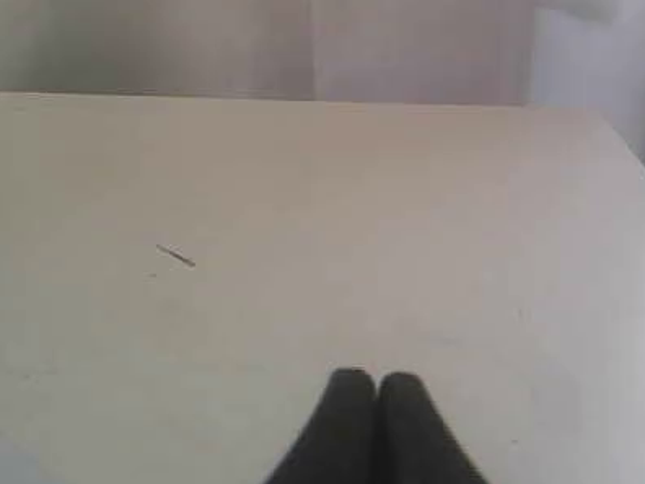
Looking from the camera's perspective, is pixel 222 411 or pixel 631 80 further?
pixel 631 80

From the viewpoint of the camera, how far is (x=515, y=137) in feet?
2.245

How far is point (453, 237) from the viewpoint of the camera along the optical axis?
1.779 ft

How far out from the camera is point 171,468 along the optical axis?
0.373 metres

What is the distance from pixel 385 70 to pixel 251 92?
13.4 cm

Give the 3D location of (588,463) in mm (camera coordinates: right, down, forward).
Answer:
(123, 102, 369)

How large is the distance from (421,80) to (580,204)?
0.263 meters

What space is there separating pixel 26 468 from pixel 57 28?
1.671ft

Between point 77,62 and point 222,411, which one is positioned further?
point 77,62

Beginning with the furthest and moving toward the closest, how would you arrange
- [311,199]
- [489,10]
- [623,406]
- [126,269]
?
[489,10], [311,199], [126,269], [623,406]

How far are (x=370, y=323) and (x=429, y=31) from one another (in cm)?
39.9

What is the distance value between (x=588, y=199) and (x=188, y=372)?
1.079 ft

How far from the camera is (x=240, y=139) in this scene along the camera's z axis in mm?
679

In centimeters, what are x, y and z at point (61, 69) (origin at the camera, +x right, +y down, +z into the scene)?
(-25.0, -16.7, 78.9)

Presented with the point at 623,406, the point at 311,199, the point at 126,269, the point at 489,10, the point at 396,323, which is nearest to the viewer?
the point at 623,406

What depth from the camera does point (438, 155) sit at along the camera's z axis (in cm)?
65.2

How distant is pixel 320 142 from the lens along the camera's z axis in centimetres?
67.3

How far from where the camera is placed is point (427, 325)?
0.460 m

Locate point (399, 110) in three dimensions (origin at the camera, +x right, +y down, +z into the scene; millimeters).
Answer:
(72, -122, 737)

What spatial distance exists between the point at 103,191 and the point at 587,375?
14.39 inches

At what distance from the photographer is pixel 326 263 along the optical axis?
0.516m

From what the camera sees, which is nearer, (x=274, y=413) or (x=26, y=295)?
(x=274, y=413)

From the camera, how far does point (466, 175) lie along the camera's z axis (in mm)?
624
